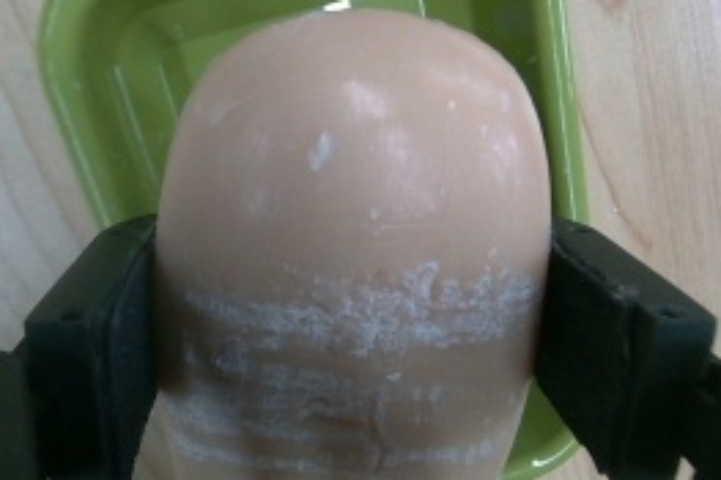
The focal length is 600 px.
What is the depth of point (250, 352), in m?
0.074
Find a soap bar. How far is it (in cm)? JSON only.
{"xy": [346, 270], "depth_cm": 6.9}
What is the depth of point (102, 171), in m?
0.104
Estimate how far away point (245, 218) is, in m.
0.070
